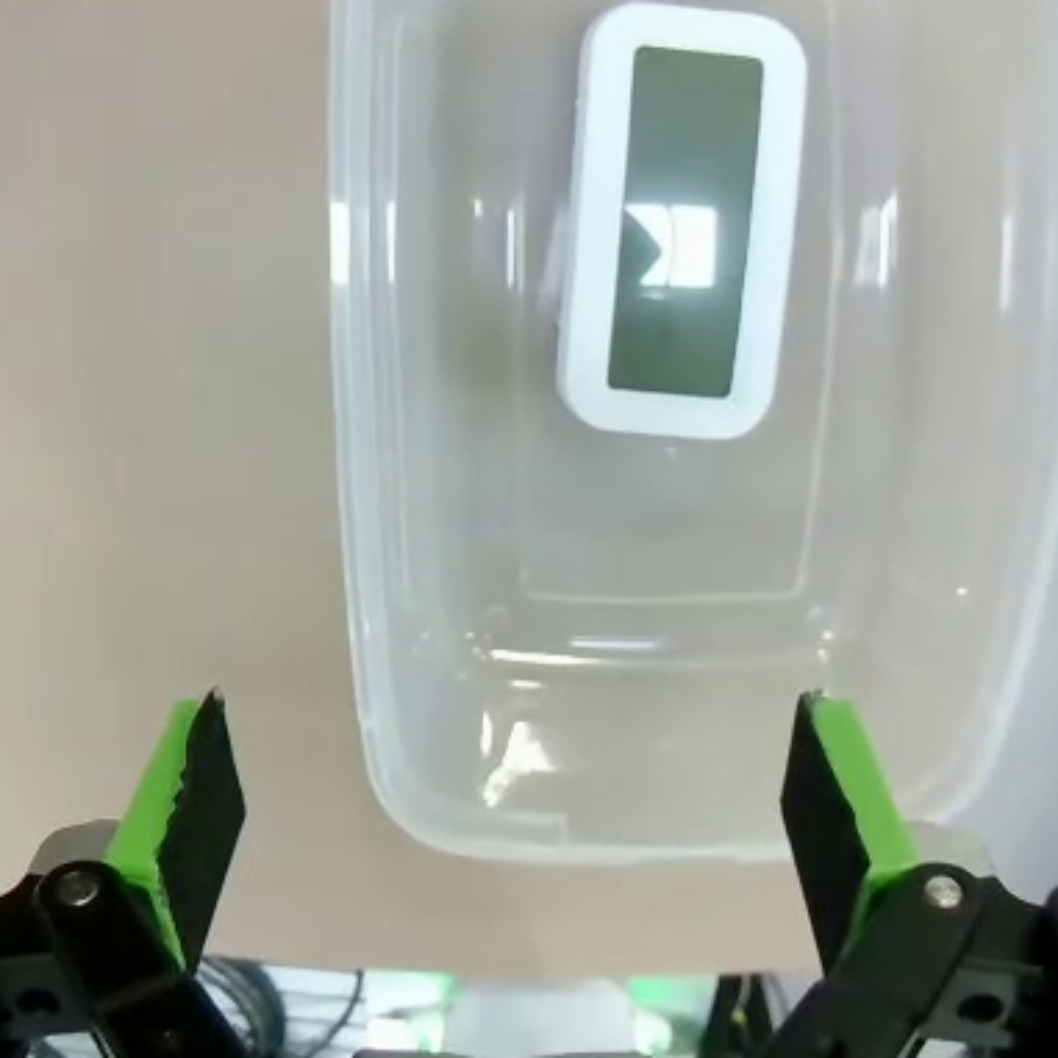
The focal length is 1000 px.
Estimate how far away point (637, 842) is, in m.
0.301
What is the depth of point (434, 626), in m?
0.384
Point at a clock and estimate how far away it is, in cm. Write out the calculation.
Location: (681, 217)
Edge pixels: (666, 433), (699, 9)
Size in the image = sqrt((699 - 666)^2 + (433 - 9)^2) = 425 px
Actual size ≈ 13.5 cm
Distance = focal length * actual size / size in the image = 1000 * 13.5 / 425 = 31.8 cm
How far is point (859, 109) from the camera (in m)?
0.333
